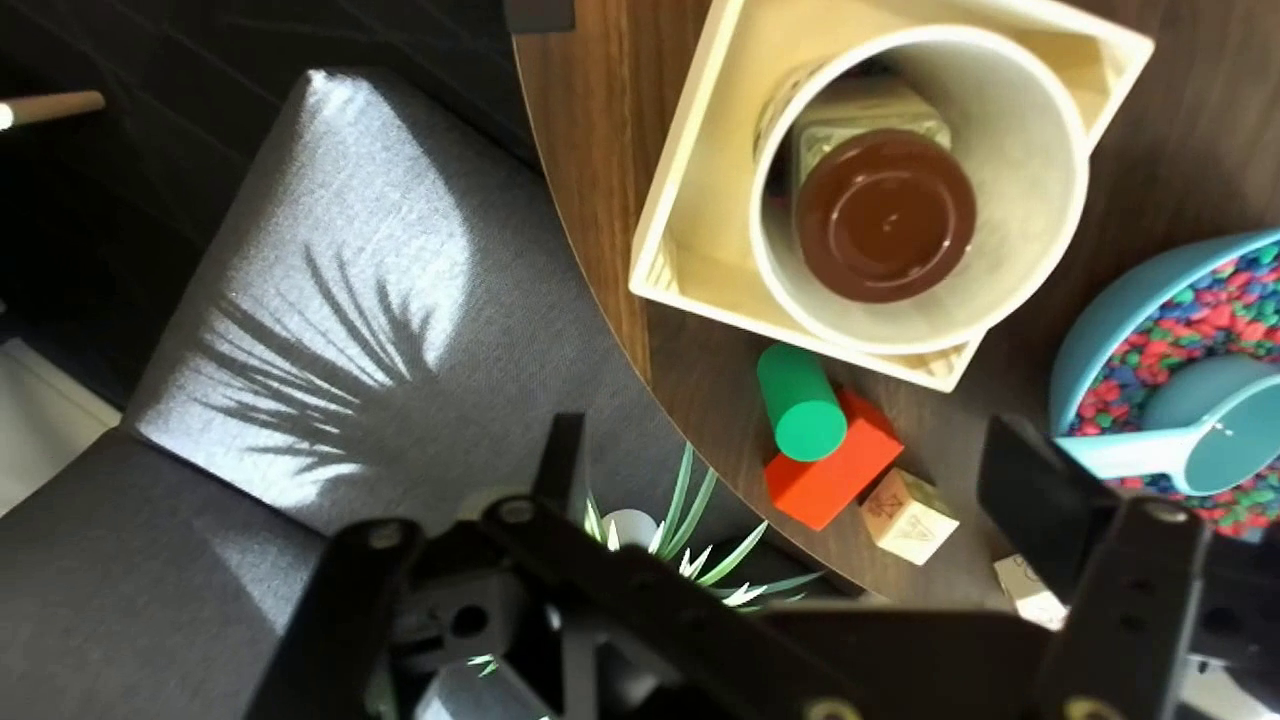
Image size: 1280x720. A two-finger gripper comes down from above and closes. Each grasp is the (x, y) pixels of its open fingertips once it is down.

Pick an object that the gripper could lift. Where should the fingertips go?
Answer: [[867, 536], [931, 467]]

